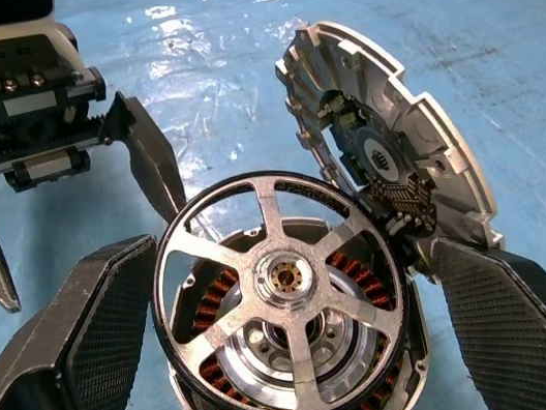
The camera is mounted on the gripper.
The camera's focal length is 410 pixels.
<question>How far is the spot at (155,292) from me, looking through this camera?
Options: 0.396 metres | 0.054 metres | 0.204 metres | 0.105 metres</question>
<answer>0.105 metres</answer>
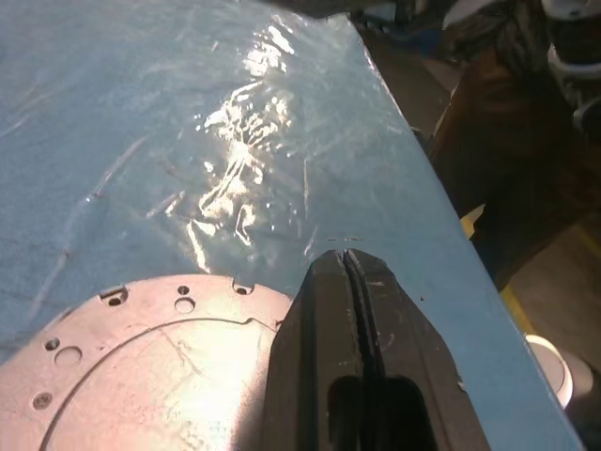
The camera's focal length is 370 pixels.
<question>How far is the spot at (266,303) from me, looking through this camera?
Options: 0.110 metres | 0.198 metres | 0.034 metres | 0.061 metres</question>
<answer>0.110 metres</answer>
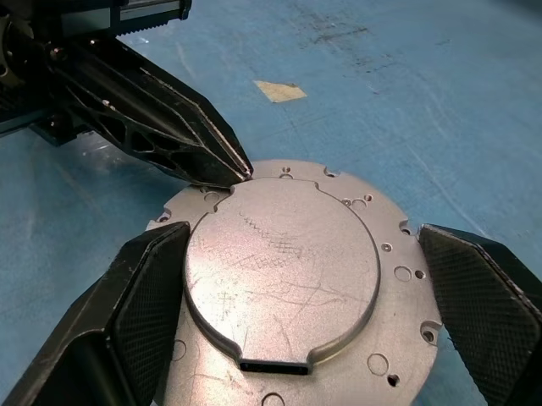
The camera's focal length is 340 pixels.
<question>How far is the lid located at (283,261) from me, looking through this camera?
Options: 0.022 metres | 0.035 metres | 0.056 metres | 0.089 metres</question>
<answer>0.089 metres</answer>
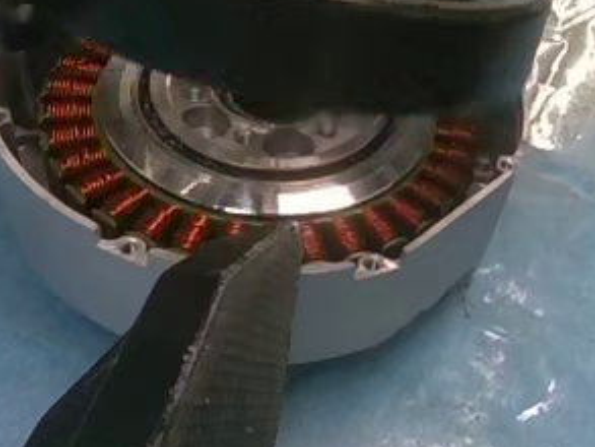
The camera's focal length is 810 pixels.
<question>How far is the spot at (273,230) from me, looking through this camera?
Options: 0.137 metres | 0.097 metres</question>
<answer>0.097 metres</answer>
